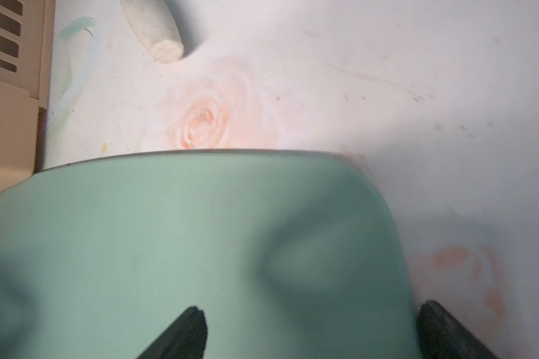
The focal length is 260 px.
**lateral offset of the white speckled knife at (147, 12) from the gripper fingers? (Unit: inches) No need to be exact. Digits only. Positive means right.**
-4

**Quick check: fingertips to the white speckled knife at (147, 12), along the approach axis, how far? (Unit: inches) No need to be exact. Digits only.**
5

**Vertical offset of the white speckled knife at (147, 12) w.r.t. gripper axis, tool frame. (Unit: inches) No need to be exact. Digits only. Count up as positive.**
4

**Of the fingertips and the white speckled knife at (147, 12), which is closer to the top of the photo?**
the white speckled knife at (147, 12)

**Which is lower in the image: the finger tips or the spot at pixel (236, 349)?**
the spot at pixel (236, 349)

